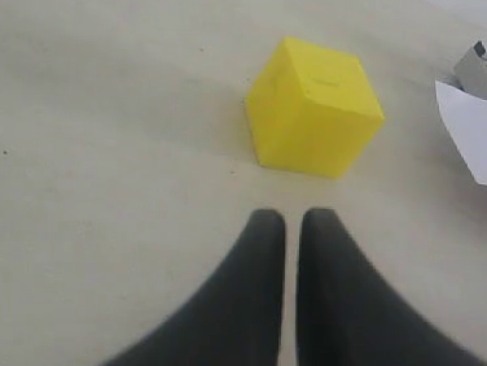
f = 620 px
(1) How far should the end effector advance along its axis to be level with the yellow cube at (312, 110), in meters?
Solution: 0.24
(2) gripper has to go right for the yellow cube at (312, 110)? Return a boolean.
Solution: true
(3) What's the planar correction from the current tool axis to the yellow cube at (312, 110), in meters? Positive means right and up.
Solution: (0.01, -0.06)
